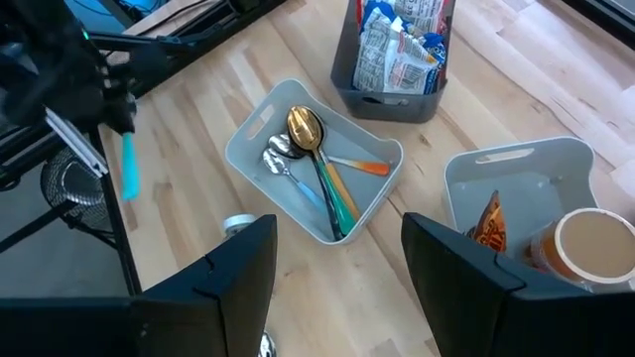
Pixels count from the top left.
1. the move, not forward, that aims the claw at the orange snack bag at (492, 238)?
0.167 m to the right and 0.116 m down, then it's aligned.
2. Which way to the paper cup from the tool tip, left or right?
Right, I think.
3. Project the fingertip-to-orange snack bag vector onto the approach axis: how long is it?
Looks like 0.184 m.
4. From the tips of the fingers, how far forward along the approach axis is the paper cup?
Roughly 0.121 m ahead of the tips.
